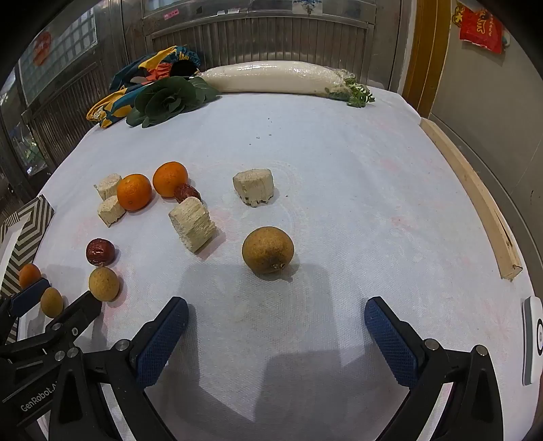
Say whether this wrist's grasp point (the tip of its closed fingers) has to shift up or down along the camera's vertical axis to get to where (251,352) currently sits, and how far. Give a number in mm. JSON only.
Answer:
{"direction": "down", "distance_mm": 22}

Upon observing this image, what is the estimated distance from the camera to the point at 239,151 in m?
0.201

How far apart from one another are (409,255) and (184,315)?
15.4cm

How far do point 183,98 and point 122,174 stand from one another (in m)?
0.197

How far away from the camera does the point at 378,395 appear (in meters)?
0.080

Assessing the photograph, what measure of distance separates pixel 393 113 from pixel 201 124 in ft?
1.147

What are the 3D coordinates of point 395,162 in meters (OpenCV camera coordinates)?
(0.139, -0.088, 0.196)

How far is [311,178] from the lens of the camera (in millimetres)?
175

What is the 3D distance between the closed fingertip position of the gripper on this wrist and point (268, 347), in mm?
35

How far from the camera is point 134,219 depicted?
0.153 m

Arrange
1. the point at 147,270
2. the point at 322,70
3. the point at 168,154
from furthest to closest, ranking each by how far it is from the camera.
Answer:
the point at 322,70
the point at 168,154
the point at 147,270

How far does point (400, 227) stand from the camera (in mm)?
143

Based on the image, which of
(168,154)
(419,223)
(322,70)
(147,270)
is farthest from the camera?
(322,70)

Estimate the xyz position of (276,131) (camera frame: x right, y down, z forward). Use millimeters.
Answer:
(4, -132, 228)

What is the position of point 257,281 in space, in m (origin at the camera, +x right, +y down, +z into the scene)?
(-0.009, 0.024, 0.122)

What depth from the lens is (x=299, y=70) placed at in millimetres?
281

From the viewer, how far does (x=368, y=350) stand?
9.6 centimetres

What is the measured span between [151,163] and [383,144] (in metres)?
0.284

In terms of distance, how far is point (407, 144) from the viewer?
227mm

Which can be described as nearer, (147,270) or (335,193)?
(147,270)

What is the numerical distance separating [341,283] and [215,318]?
0.253ft

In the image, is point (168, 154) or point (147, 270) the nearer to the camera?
point (147, 270)

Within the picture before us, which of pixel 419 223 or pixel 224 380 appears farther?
pixel 419 223

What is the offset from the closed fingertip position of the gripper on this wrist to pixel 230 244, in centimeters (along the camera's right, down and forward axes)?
(-2.9, -3.4, 0.8)

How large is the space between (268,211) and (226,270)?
0.054 metres

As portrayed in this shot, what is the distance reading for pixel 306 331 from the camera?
105 mm

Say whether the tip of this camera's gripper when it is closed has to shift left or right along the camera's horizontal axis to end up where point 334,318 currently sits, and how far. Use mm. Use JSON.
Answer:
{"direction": "right", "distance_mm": 33}
